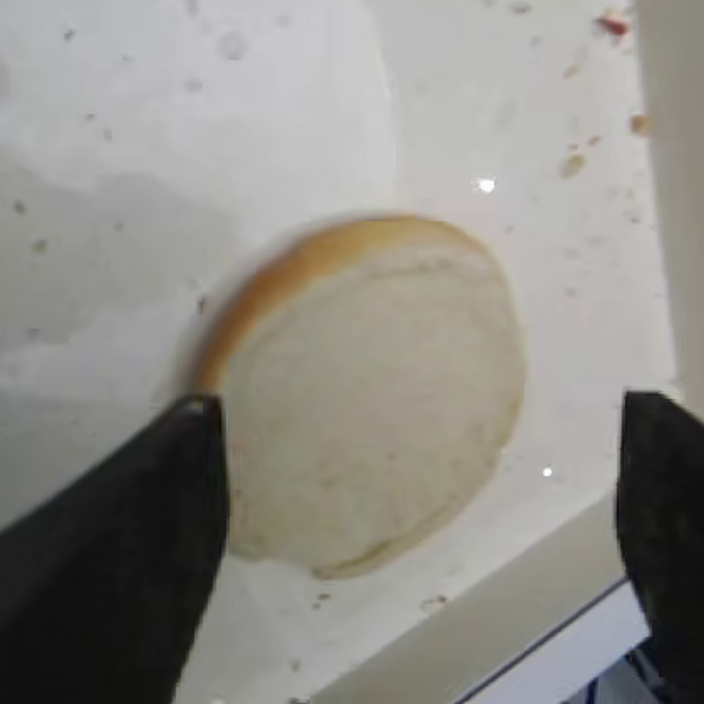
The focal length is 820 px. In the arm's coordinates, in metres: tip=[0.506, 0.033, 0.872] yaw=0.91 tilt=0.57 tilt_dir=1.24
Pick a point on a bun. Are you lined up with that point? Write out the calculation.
Bun: pixel (371, 389)
Where the gripper would land: (225, 320)
Gap right in the image ~ 0.039 m
Gap up in the image ~ -0.026 m
Image right, in the arm's axes = (cos(yaw), sin(yaw)) = (cos(0.91), sin(0.91)) = (0.614, 0.790)
Image up, in the arm's axes = (-sin(yaw), cos(yaw)) = (-0.790, 0.614)
Move = gap right * image right + gap up * image up = 0.039 * (0.614, 0.790) + (-0.026) * (-0.790, 0.614) = (0.044, 0.015) m
Goal = tip + move = (0.506, 0.033) + (0.044, 0.015) = (0.550, 0.048) m
Length of the move = sqrt(0.044**2 + 0.015**2) = 0.046 m
Lined up (within 0.02 m)? 0.046 >= 0.02, so no
